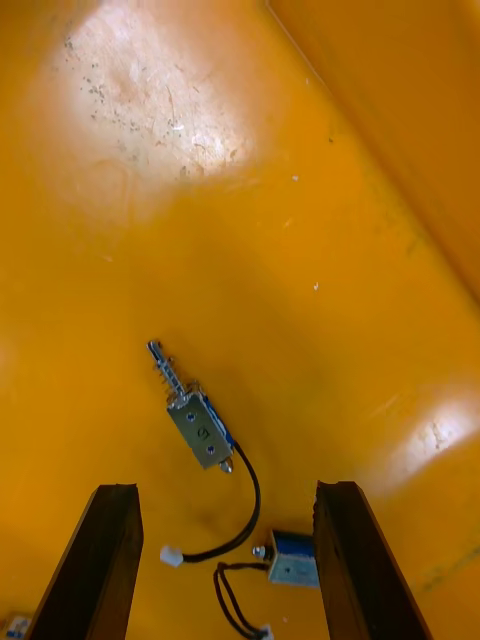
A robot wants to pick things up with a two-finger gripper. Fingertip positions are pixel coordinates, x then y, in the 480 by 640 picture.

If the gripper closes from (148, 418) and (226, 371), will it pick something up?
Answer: Yes

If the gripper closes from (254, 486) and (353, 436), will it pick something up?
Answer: No

